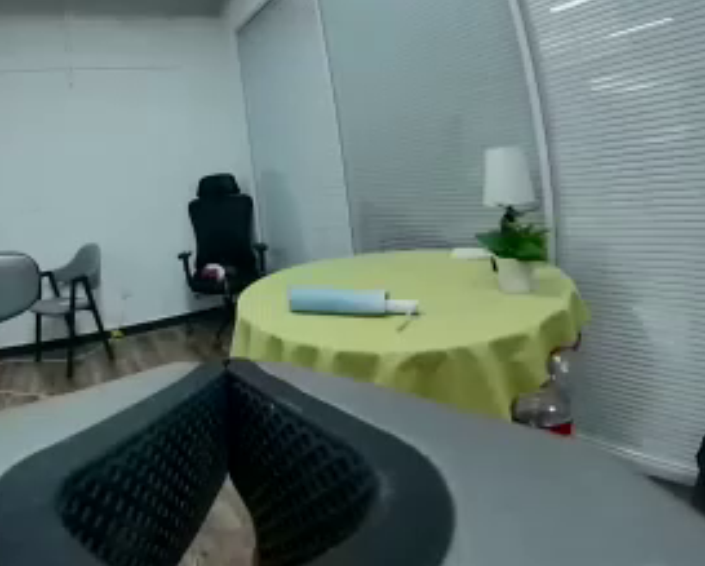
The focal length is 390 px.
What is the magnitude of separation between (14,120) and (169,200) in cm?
133.3

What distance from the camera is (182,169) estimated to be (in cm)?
272.2

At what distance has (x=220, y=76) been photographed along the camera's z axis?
275.8 cm

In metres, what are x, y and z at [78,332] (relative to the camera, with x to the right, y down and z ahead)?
(-1.928, 0.475, 2.466)

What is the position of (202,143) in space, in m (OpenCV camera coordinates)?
(-1.157, -1.072, 2.779)

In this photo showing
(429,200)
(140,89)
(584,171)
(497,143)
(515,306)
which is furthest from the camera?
(140,89)

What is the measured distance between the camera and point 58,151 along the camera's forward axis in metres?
2.121

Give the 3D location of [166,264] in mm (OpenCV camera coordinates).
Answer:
(-1402, -86, 2803)

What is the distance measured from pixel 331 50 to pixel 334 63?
81mm

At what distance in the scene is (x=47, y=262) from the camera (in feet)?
7.357

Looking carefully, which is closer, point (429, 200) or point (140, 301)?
point (429, 200)

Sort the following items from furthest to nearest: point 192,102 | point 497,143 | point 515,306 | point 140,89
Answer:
point 192,102, point 140,89, point 497,143, point 515,306

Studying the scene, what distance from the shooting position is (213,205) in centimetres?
282.8

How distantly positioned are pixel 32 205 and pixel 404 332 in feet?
8.658

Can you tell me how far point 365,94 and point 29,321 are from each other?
2711 mm

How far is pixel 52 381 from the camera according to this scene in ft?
6.476

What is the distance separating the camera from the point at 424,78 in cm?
156.4

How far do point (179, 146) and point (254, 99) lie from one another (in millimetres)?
704

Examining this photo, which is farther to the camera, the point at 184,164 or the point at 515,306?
the point at 184,164

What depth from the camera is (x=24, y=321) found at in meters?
2.213

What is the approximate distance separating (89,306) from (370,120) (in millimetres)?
2054

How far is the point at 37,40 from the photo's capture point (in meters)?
1.818

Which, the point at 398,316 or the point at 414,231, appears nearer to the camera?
the point at 398,316
